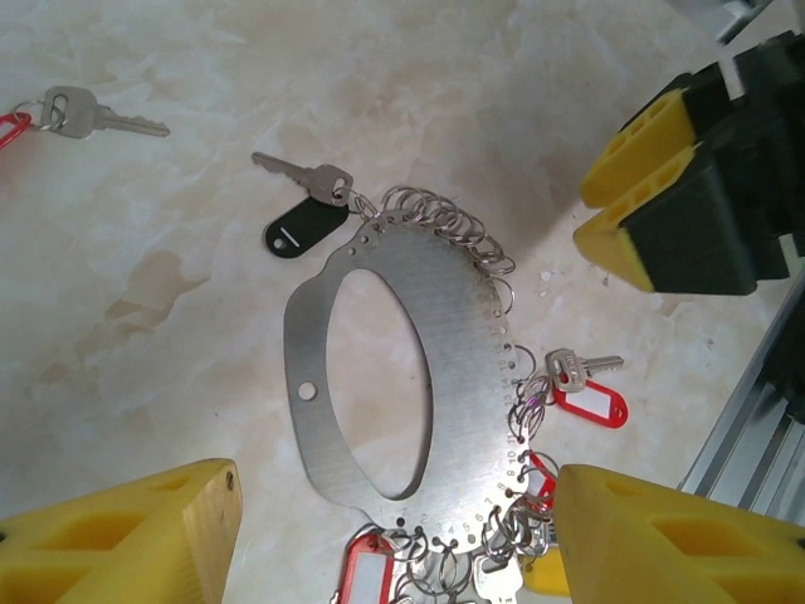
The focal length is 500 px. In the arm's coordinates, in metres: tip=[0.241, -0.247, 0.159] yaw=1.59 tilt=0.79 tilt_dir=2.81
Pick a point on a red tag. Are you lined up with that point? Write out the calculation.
Red tag: pixel (370, 554)
Spot straight below the gripper: (292, 463)
Gap right in the image ≈ 0.038 m
Gap up in the image ≈ -0.041 m
Image right, in the arm's axes = (cos(yaw), sin(yaw)) = (cos(1.59), sin(1.59)) = (-0.019, 1.000)
Image up, in the arm's axes = (-sin(yaw), cos(yaw)) = (-1.000, -0.019)
Move = gap right × image right + gap up × image up = 0.038 × (-0.019, 1.000) + (-0.041) × (-1.000, -0.019) = (0.040, 0.039) m
Goal = tip + move = (0.241, -0.247) + (0.040, 0.039) = (0.281, -0.208) m
Length of the move = √(0.040² + 0.039²) = 0.056 m
Lined up (within 0.02 m)? 0.056 ≥ 0.02, so no
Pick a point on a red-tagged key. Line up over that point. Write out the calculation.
Red-tagged key: pixel (596, 403)
Spot straight below the gripper: (292, 463)
Gap right in the image ≈ 0.171 m
Gap up in the image ≈ 0.033 m
Image right, in the arm's axes = (cos(yaw), sin(yaw)) = (cos(1.59), sin(1.59)) = (-0.019, 1.000)
Image up, in the arm's axes = (-sin(yaw), cos(yaw)) = (-1.000, -0.019)
Move = gap right × image right + gap up × image up = 0.171 × (-0.019, 1.000) + 0.033 × (-1.000, -0.019) = (-0.036, 0.170) m
Goal = tip + move = (0.241, -0.247) + (-0.036, 0.170) = (0.205, -0.077) m
Length of the move = √((-0.036)² + 0.170²) = 0.174 m
Lined up before the move (within 0.02 m)? 0.174 ≥ 0.02, so no
